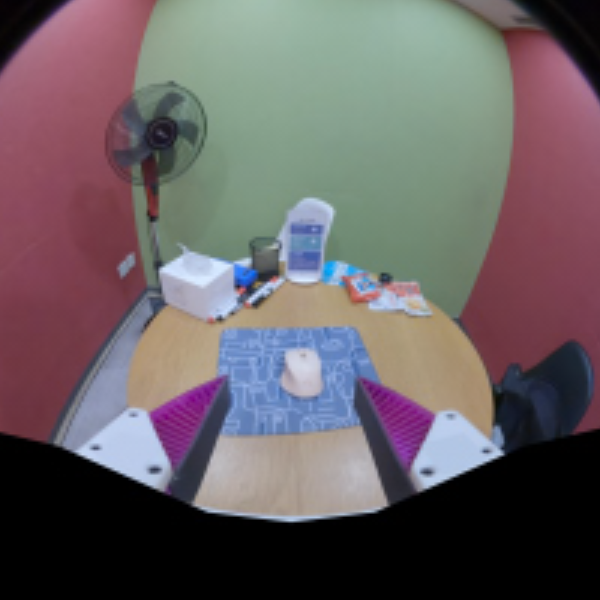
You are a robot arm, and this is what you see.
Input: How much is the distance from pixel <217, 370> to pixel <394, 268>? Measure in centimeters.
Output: 141.3 centimeters
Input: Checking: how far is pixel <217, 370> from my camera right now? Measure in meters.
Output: 0.455 meters
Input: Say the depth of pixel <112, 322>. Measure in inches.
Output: 52.5 inches
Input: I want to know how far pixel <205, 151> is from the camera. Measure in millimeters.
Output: 1199 millimeters
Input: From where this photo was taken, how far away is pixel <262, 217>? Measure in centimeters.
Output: 143.2 centimeters
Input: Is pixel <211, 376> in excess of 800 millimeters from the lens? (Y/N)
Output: N
